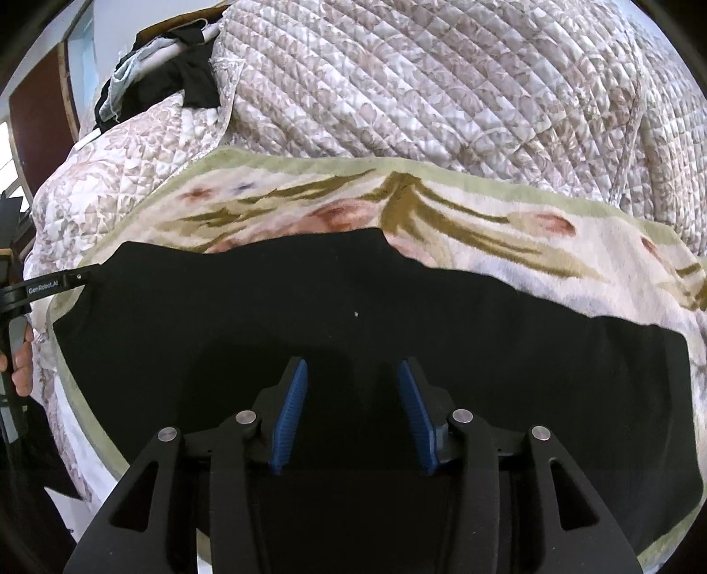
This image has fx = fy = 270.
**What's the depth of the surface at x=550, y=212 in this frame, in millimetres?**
259 mm

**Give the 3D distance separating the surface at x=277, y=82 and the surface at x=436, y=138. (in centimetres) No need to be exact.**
31 cm

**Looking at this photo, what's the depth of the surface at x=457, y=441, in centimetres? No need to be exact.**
7 cm

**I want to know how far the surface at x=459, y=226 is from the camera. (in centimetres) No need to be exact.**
25 cm

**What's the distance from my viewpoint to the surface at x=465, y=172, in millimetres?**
374 mm

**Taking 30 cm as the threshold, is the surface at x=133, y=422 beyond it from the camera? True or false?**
false

